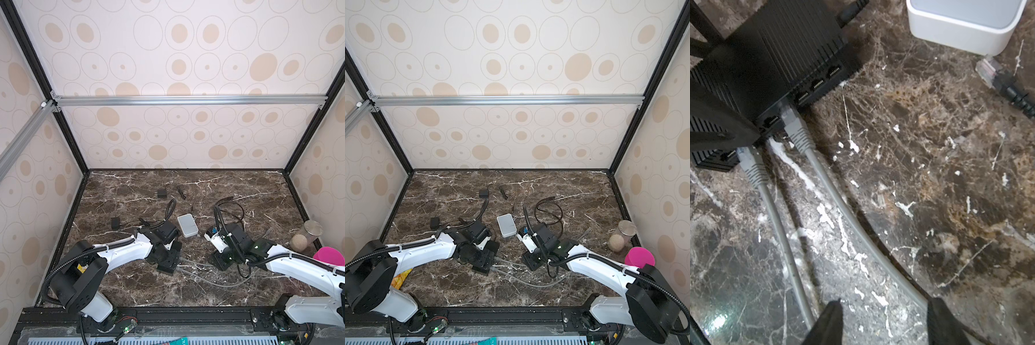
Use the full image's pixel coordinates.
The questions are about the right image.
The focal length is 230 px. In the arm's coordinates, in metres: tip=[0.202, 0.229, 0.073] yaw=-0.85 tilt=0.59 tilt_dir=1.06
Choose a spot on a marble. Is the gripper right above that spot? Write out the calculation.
Marble: pixel (947, 192)
Spot straight below the gripper: (903, 269)
Gap right in the picture ~ 0.030 m
Gap up in the picture ~ 0.049 m
Picture right, in the arm's axes = (cos(yaw), sin(yaw)) = (cos(-0.85), sin(-0.85)) = (0.660, -0.751)
Picture up, in the arm's axes = (-sin(yaw), cos(yaw)) = (0.751, 0.660)
Move = gap right * picture right + gap up * picture up = 0.030 * (0.660, -0.751) + 0.049 * (0.751, 0.660) = (0.057, 0.010) m
Target = tip + move = (0.202, 0.229) + (0.057, 0.010) = (0.259, 0.239) m
Distance to move = sqrt(0.057**2 + 0.010**2) = 0.058 m
Lined up (within 0.02 m)? 0.058 >= 0.02, so no
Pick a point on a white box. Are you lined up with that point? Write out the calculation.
White box: pixel (964, 18)
Spot straight below the gripper: (903, 269)
Gap right in the picture ~ 0.041 m
Gap up in the picture ~ 0.147 m
Picture right, in the arm's axes = (cos(yaw), sin(yaw)) = (cos(-0.85), sin(-0.85)) = (0.660, -0.751)
Picture up, in the arm's axes = (-sin(yaw), cos(yaw)) = (0.751, 0.660)
Move = gap right * picture right + gap up * picture up = 0.041 * (0.660, -0.751) + 0.147 * (0.751, 0.660) = (0.137, 0.066) m
Target = tip + move = (0.202, 0.229) + (0.137, 0.066) = (0.339, 0.295) m
Distance to move = sqrt(0.137**2 + 0.066**2) = 0.152 m
Lined up (within 0.02 m)? 0.152 >= 0.02, so no
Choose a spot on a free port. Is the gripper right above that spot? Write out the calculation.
Free port: pixel (818, 84)
Spot straight below the gripper: (903, 269)
Gap right in the picture ~ -0.058 m
Gap up in the picture ~ 0.122 m
Picture right, in the arm's axes = (cos(yaw), sin(yaw)) = (cos(-0.85), sin(-0.85)) = (0.660, -0.751)
Picture up, in the arm's axes = (-sin(yaw), cos(yaw)) = (0.751, 0.660)
Move = gap right * picture right + gap up * picture up = -0.058 * (0.660, -0.751) + 0.122 * (0.751, 0.660) = (0.053, 0.124) m
Target = tip + move = (0.202, 0.229) + (0.053, 0.124) = (0.255, 0.353) m
Distance to move = sqrt(0.053**2 + 0.124**2) = 0.135 m
Lined up (within 0.02 m)? 0.135 >= 0.02, so no
